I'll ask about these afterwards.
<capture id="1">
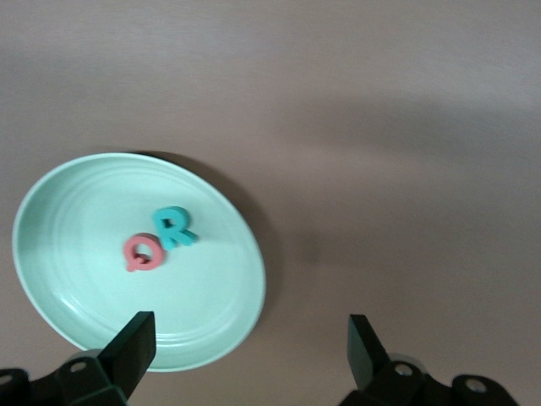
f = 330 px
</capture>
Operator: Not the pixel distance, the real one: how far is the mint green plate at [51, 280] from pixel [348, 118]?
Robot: 278 mm
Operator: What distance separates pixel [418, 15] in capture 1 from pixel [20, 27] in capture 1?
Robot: 266 mm
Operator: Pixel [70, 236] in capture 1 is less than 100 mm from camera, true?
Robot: no
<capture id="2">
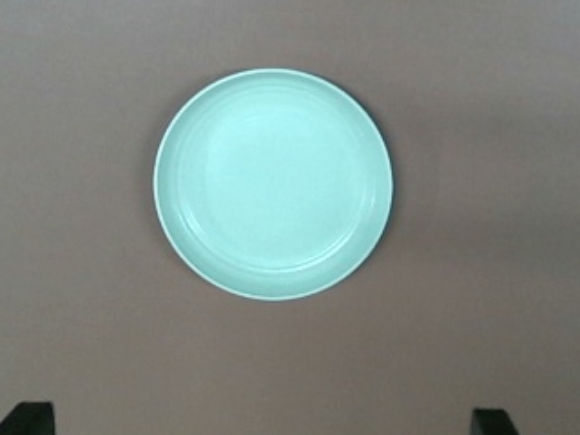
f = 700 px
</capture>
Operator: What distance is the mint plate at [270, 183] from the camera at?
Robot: 608 mm
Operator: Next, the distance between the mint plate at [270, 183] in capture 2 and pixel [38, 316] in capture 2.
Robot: 247 mm
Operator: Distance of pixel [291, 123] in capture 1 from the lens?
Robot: 237 mm
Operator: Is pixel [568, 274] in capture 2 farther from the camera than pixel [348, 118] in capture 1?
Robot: yes
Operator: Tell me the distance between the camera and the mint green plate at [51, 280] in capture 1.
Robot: 277 mm
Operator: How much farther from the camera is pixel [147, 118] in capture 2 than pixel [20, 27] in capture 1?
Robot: 375 mm
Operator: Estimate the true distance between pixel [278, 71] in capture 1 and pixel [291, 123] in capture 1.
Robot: 36 mm
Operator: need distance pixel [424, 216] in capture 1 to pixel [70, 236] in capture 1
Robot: 291 mm
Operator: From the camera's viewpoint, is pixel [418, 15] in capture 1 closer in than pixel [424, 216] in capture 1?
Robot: yes
